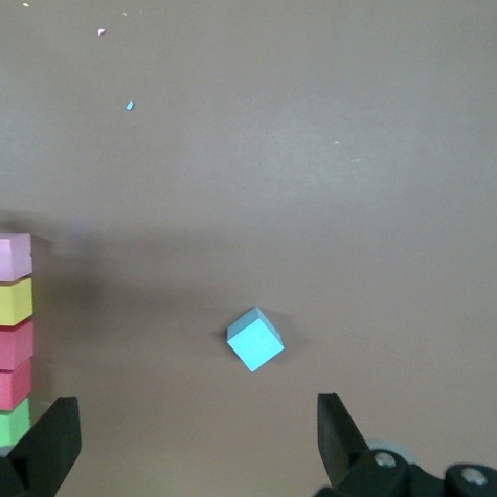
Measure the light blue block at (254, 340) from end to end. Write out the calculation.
True size: about 7.4 cm
Edge pixels: (239, 319), (269, 359)
Size in the image = sqrt((269 - 239)^2 + (359 - 319)^2) = 50 px
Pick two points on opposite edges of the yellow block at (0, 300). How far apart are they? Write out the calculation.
True size: about 6.2 cm
Edge pixels: (0, 282), (2, 324)
Size in the image = sqrt((2 - 0)^2 + (324 - 282)^2) = 42 px
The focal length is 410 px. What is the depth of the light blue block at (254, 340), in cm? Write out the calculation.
Depth = focal length * true size / size in the image = 410 * 7.4 / 50 = 60.7 cm
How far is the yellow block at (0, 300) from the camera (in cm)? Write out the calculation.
Depth = focal length * true size / size in the image = 410 * 6.2 / 42 = 60.5 cm
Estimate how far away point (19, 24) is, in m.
0.58
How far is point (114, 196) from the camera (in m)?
0.61
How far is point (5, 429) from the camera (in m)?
0.61
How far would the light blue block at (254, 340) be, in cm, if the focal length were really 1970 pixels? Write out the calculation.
Depth = focal length * true size / size in the image = 1970 * 7.4 / 50 = 291.6 cm
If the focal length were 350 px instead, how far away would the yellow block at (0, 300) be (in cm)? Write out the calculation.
Depth = focal length * true size / size in the image = 350 * 6.2 / 42 = 51.7 cm
